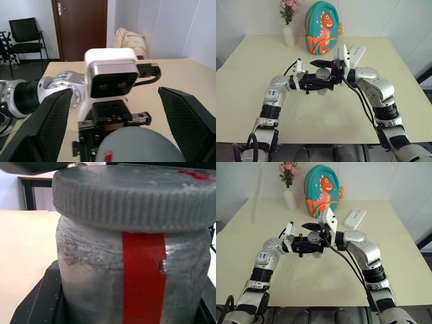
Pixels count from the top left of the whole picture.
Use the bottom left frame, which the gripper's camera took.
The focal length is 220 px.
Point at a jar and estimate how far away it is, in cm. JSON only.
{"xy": [115, 298], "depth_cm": 5.6}
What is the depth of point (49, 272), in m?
0.075
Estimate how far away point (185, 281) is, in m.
0.056
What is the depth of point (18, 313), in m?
0.061
